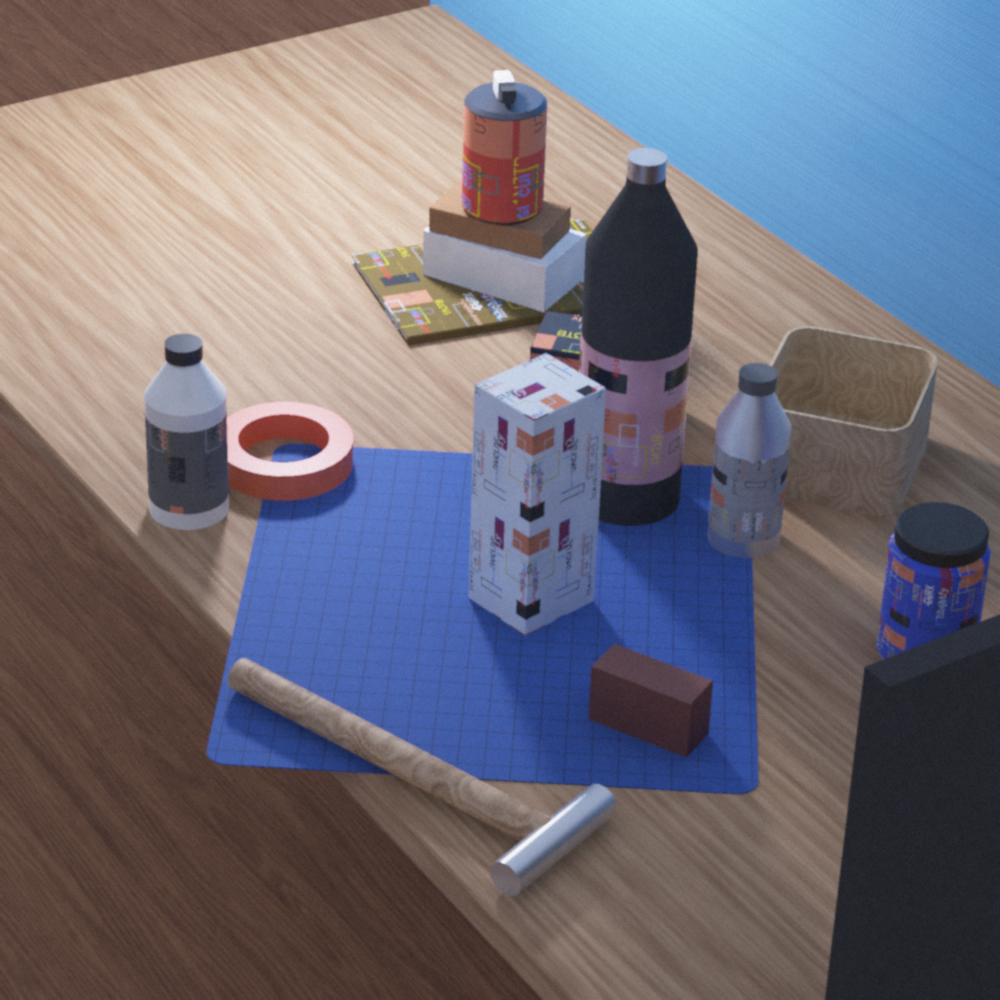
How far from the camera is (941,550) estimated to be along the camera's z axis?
217.9 cm

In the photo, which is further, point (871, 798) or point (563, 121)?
point (563, 121)

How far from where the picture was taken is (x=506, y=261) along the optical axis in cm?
267.0

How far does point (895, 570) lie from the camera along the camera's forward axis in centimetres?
220.7

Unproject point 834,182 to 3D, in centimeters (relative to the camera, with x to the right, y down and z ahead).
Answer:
(30.7, -29.2, 272.7)

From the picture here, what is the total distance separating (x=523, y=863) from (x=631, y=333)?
485mm

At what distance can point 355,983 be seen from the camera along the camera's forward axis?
2830 mm

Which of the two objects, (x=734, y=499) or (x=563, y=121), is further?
(x=563, y=121)

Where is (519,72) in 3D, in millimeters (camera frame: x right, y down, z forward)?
(20, -449, 3117)

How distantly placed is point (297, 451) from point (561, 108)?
0.708 metres

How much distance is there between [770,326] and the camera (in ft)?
8.809

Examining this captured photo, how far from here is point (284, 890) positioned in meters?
2.939

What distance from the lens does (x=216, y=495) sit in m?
2.380

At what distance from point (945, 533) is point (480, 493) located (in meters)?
0.350

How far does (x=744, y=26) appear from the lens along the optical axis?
2778mm

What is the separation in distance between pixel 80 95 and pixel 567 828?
4.185ft

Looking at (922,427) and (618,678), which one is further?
(922,427)
